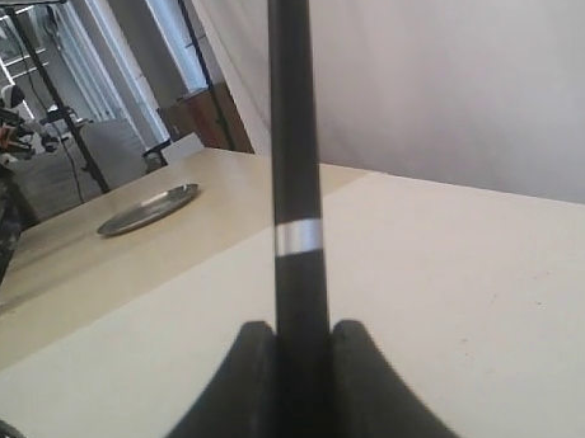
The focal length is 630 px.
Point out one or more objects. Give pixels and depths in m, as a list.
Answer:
- handle [295,154]: 0.116 m

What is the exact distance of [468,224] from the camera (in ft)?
2.149

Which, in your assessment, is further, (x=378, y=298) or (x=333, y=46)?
(x=333, y=46)

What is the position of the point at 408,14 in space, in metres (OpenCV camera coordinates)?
(0.172, -0.303, 0.923)

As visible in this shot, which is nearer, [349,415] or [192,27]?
[349,415]

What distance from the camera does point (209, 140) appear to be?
299.0 centimetres

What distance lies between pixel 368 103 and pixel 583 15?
0.589 meters

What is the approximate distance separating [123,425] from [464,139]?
0.633 meters

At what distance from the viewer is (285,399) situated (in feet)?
0.336

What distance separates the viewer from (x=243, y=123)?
87.20 inches

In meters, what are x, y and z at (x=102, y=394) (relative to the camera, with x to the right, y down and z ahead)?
(-0.194, 0.179, 0.647)

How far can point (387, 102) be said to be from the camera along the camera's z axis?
112.3 cm

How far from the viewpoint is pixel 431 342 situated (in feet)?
1.565

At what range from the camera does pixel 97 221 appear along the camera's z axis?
1795 mm

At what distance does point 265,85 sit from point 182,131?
170.2cm

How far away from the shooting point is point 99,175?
2937 mm

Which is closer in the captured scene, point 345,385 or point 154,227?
point 345,385

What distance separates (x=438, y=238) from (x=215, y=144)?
2.301 meters
